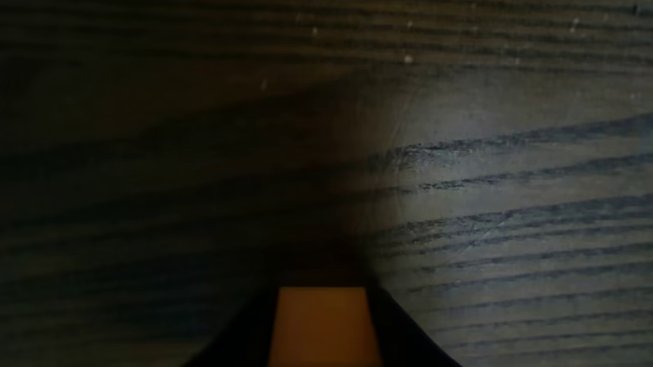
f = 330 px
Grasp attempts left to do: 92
How far into the scene is the spot at (516, 151), counting from the camera?

8.2 cm

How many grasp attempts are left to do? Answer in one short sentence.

There are 92 grasp attempts left to do.

What depth would a depth sensor at the camera report for the spot at (334, 276)?

9.3 cm

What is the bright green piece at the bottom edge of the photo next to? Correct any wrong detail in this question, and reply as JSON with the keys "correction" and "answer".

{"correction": "The piece at the bottom edge is orange, not bright green.", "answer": "It is next to dark, black-looking shapes on either side."}

3 cm: is the spot at (325, 328) farther than that from the camera? Return a boolean.

true

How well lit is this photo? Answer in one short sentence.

The photo is dim, with the left side darker than the right.

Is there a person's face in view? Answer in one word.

No

Could you estimate how far the spot at (81, 139) is from the camera?

7.8 cm

